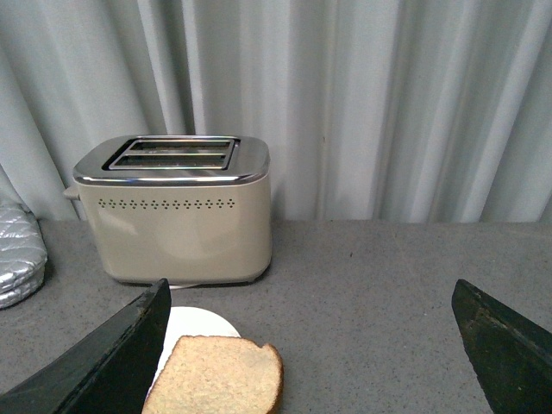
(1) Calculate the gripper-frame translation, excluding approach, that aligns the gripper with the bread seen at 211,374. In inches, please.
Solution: 3 inches left and 10 inches down.
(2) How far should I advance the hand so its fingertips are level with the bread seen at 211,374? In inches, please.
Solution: Roughly 6 inches.
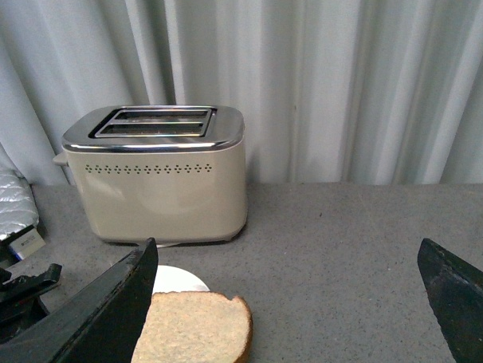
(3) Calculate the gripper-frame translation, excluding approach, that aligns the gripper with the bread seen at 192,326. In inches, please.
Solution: 3 inches left and 10 inches down.
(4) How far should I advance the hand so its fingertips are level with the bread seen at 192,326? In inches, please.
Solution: Roughly 6 inches.
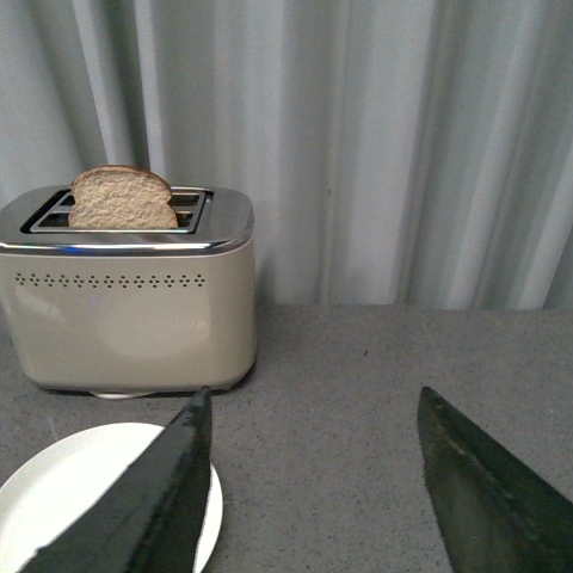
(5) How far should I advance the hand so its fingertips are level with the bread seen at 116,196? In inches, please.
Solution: Roughly 14 inches.
